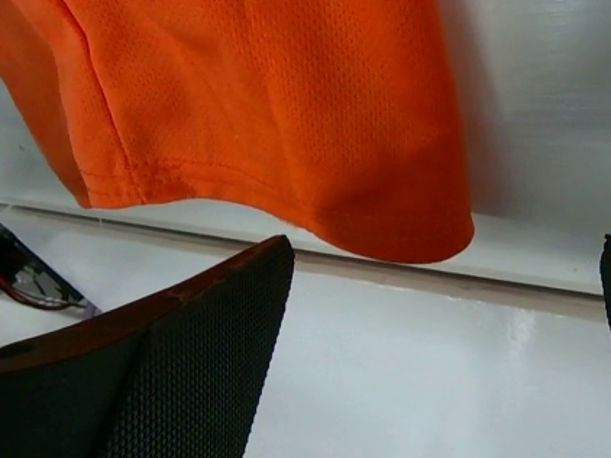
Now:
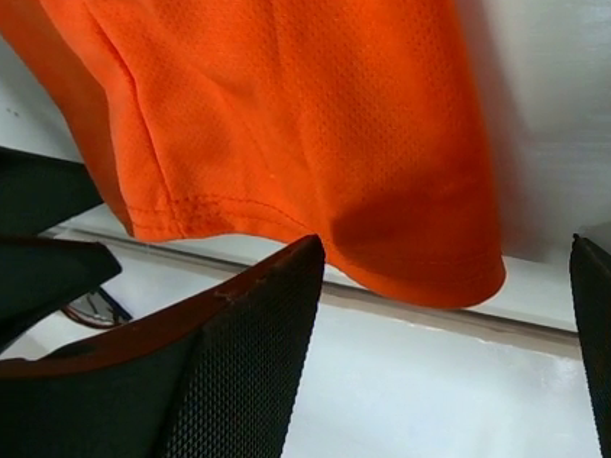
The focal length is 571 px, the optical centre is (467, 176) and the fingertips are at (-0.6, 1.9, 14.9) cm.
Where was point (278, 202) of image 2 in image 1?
[243, 163]
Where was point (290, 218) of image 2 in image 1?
[256, 179]
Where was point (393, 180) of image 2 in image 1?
[362, 135]
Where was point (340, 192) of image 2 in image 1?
[310, 149]
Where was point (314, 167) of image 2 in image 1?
[283, 124]
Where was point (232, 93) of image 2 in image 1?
[194, 49]
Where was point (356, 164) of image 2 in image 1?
[326, 120]
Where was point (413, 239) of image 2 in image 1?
[383, 196]
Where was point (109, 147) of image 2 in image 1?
[59, 110]
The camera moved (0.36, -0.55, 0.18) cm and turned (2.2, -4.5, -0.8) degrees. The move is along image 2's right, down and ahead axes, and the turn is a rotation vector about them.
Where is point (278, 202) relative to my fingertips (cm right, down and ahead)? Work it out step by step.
In image 1: (243, 163)
Lens distortion: small
Without the rotation = (243, 163) rotated by (-2.2, 4.5, 0.8) degrees = (293, 182)
Disparity in y = 182 − 202 = -20 px
Pixels from centre = 182 − 176 = 6 px
Depth = (focal length × move down − pixels from centre × move ahead) ÷ disparity = (571 × (-0.55) − 6 × 0.18) ÷ (-20) = (-314.05 − 1.08) ÷ (-20) = -315.13 ÷ (-20) = 15.8 cm
Right of the camera = (x − centre x) × depth ÷ focal length = (278 − 467) × 15.8 ÷ 571 = -5.2 cm
Down from the camera = (y − centre y) × depth ÷ focal length = (202 − 176) × 15.8 ÷ 571 = 0.7 cm
Offset = (right, down, depth) − fingertips = (-5.2, 0.7, 15.8) − (-0.6, 1.9, 14.9) = (-4.6, -1.2, 0.9) cm
Is that point where the fingertips would close? maybe
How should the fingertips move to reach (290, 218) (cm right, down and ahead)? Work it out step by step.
In image 1: (256, 179)
Lens distortion: small
Without the rotation = (256, 179) rotated by (-2.2, 4.5, 0.8) degrees = (305, 198)
Disparity in y = 198 − 218 = -20 px
Pixels from centre = 198 − 176 = 22 px
Depth = (focal length × move down − pixels from centre × move ahead) ÷ disparity = (571 × (-0.55) − 22 × 0.18) ÷ (-20) = (-314.05 − 3.96) ÷ (-20) = -318.01 ÷ (-20) = 15.9 cm
Right of the camera = (x − centre x) × depth ÷ focal length = (290 − 467) × 15.9 ÷ 571 = -4.9 cm
Down from the camera = (y − centre y) × depth ÷ focal length = (218 − 176) × 15.9 ÷ 571 = 1.2 cm
Offset = (right, down, depth) − fingertips = (-4.9, 1.2, 15.9) − (-0.6, 1.9, 14.9) = (-4.3, -0.7, 1.0) cm
Is that point where the fingertips would close? maybe
